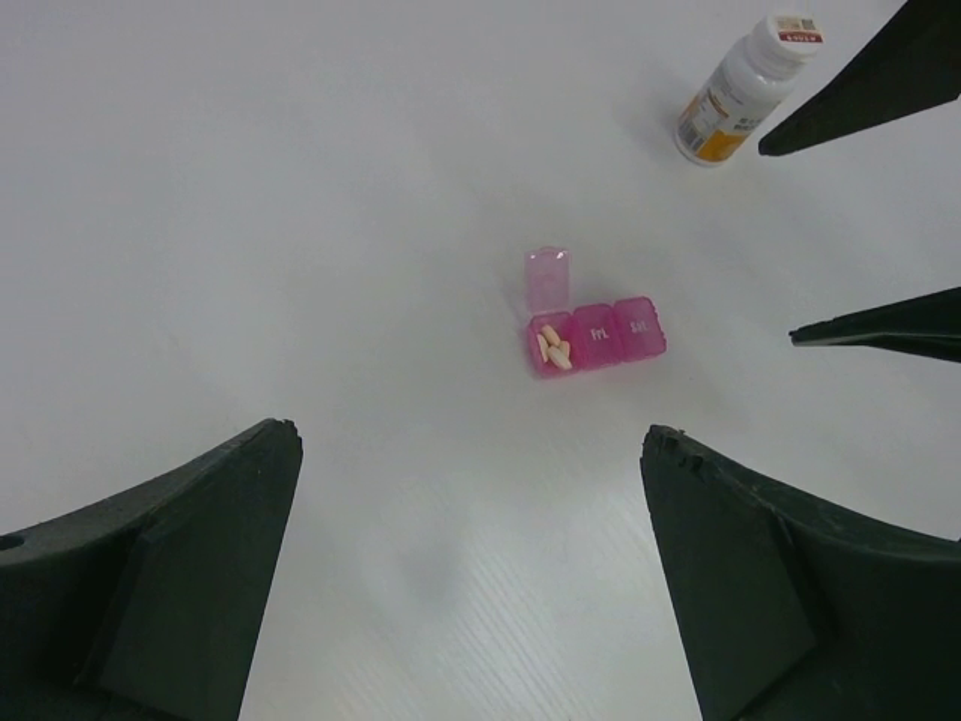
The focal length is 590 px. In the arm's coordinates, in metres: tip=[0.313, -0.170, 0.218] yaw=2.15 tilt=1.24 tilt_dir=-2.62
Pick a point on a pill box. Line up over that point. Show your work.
Pill box: pixel (605, 334)
Going straight down, the gripper lands at: (414, 516)
Error right in the picture: about 0.113 m
Error up in the picture: about 0.110 m
Picture right, in the arm's axes = (cos(yaw), sin(yaw)) = (cos(2.15), sin(2.15)) = (-0.547, 0.837)
Picture up, in the arm's axes = (-sin(yaw), cos(yaw)) = (-0.837, -0.547)
Move = error right * picture right + error up * picture up = 0.113 * (-0.547, 0.837) + 0.110 * (-0.837, -0.547) = (-0.154, 0.034) m
Goal = tip + move = (0.313, -0.170) + (-0.154, 0.034) = (0.159, -0.136) m
Distance to move = sqrt((-0.154)^2 + 0.034^2) = 0.158 m
Lined up to begin with (within 0.02 m)? 0.158 >= 0.02, so no
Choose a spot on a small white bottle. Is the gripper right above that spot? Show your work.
Small white bottle: pixel (756, 75)
Going straight down, the gripper lands at: (414, 516)
Error right in the picture: about 0.202 m
Error up in the picture: about 0.268 m
Picture right, in the arm's axes = (cos(yaw), sin(yaw)) = (cos(2.15), sin(2.15)) = (-0.547, 0.837)
Picture up, in the arm's axes = (-sin(yaw), cos(yaw)) = (-0.837, -0.547)
Move = error right * picture right + error up * picture up = 0.202 * (-0.547, 0.837) + 0.268 * (-0.837, -0.547) = (-0.335, 0.022) m
Goal = tip + move = (0.313, -0.170) + (-0.335, 0.022) = (-0.022, -0.148) m
Distance to move = sqrt((-0.335)^2 + 0.022^2) = 0.336 m
Lined up (within 0.02 m)? 0.336 >= 0.02, so no
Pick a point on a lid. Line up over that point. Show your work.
Lid: pixel (545, 263)
Going straight down, the gripper lands at: (414, 516)
Error right in the picture: about 0.070 m
Error up in the picture: about 0.144 m
Picture right, in the arm's axes = (cos(yaw), sin(yaw)) = (cos(2.15), sin(2.15)) = (-0.547, 0.837)
Picture up, in the arm's axes = (-sin(yaw), cos(yaw)) = (-0.837, -0.547)
Move = error right * picture right + error up * picture up = 0.070 * (-0.547, 0.837) + 0.144 * (-0.837, -0.547) = (-0.159, -0.020) m
Goal = tip + move = (0.313, -0.170) + (-0.159, -0.020) = (0.154, -0.190) m
Distance to move = sqrt((-0.159)^2 + (-0.020)^2) = 0.160 m
Lined up to begin with (within 0.02 m)? 0.160 >= 0.02, so no
